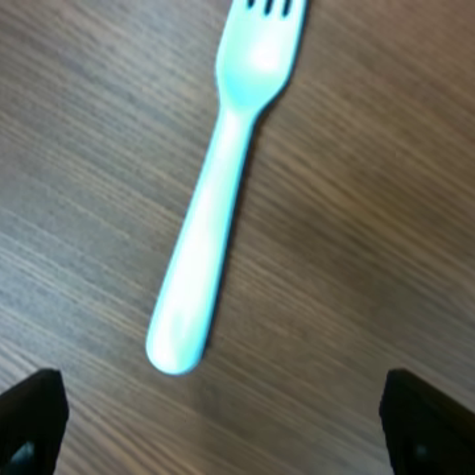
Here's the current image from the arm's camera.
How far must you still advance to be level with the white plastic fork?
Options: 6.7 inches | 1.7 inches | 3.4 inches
3.4 inches
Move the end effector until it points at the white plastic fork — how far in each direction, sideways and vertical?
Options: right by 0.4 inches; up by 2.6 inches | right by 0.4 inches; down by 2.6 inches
right by 0.4 inches; up by 2.6 inches
